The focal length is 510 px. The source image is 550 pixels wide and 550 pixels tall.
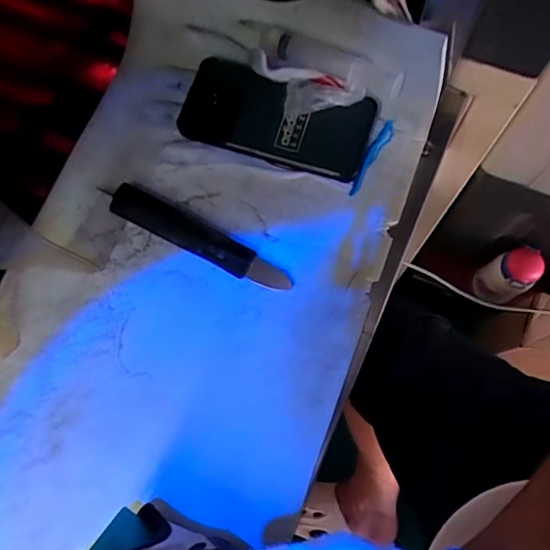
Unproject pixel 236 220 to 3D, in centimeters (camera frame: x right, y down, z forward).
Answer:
(-3.3, -4.8, 43.9)

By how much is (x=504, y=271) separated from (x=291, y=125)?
619mm

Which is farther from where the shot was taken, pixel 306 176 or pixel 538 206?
pixel 538 206

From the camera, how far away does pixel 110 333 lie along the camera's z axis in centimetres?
41.5

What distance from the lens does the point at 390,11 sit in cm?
37.3

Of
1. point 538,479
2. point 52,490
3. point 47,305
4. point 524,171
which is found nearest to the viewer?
point 538,479

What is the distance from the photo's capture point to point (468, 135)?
0.52 m

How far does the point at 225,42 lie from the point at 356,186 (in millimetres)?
181

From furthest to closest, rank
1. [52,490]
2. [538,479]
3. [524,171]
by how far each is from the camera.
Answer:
[524,171] > [52,490] > [538,479]

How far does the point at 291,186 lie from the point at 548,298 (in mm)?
605

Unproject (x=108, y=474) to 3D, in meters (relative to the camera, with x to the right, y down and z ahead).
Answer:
(-0.126, 0.151, 0.384)

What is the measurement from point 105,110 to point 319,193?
206 mm

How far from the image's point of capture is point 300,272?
0.43 metres

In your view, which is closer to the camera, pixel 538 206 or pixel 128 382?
pixel 128 382

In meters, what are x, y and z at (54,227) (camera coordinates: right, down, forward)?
(-0.192, -0.042, 0.444)

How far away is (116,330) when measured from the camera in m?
0.42

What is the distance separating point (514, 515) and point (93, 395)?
1.005 ft

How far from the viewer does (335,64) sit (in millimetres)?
424

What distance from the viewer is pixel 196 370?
408 mm

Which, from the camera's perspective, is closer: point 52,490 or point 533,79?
point 52,490

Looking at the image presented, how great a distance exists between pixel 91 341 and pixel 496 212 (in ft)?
2.15

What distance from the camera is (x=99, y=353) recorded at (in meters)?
0.41

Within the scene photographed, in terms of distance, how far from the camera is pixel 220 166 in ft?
1.48
